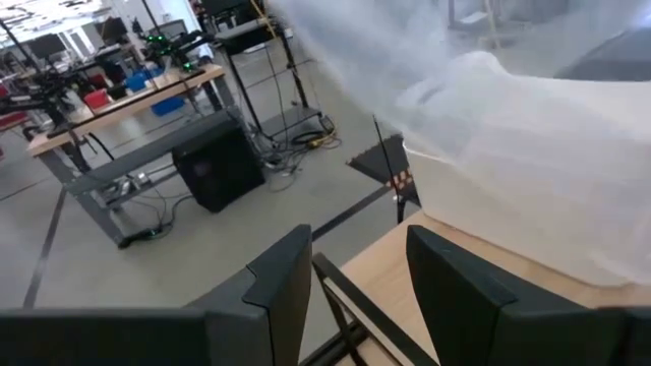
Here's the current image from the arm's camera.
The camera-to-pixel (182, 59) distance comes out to 2.34 m.
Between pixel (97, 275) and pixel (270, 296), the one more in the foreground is pixel (270, 296).
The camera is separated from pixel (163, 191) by 2.69 m.
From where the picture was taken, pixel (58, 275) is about 2.22 m away.
